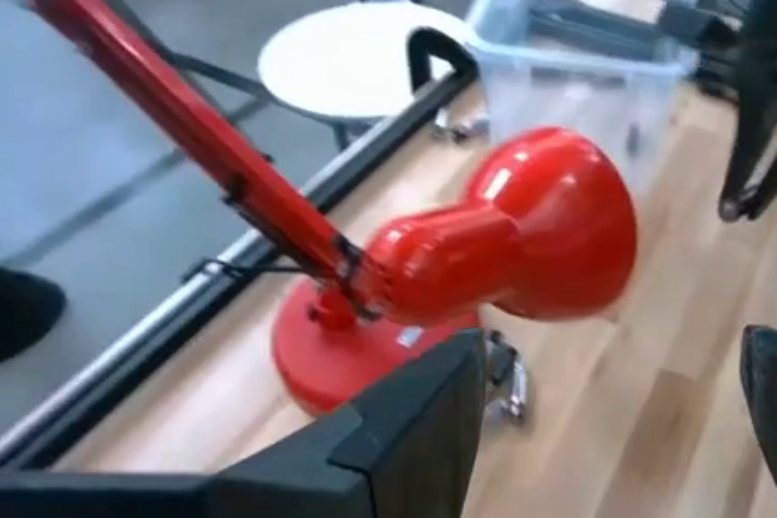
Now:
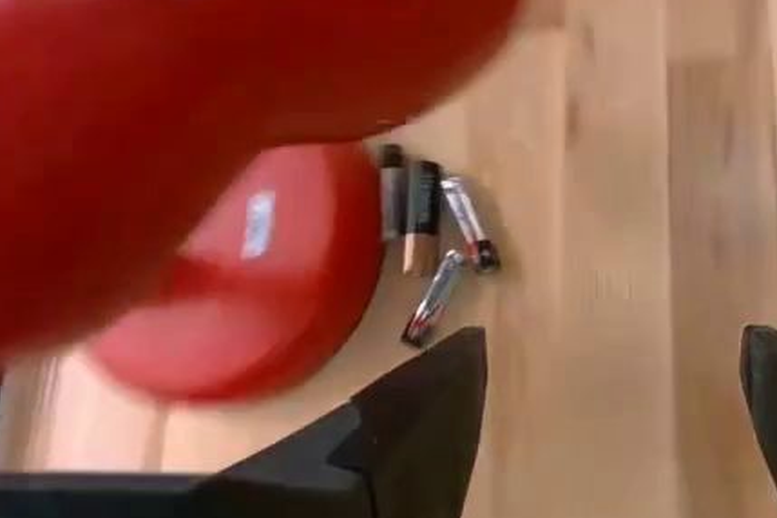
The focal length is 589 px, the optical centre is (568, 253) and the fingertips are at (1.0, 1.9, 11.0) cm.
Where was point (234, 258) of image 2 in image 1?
[389, 342]
